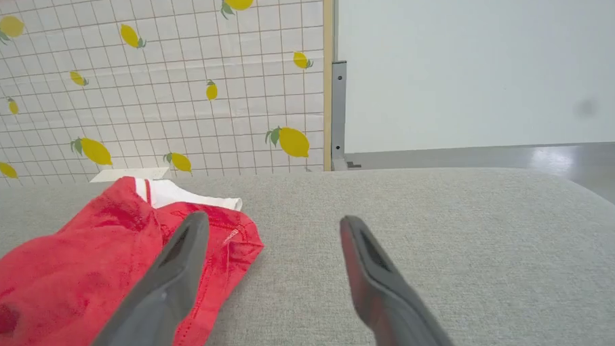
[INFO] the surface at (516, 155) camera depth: 116.4 centimetres
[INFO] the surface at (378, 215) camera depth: 34.5 centimetres
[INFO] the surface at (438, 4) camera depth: 94.7 centimetres
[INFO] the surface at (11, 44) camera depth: 77.6 centimetres
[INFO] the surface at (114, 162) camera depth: 94.5 centimetres
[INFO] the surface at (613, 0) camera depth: 96.2 centimetres
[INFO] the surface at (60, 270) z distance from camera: 17.0 centimetres
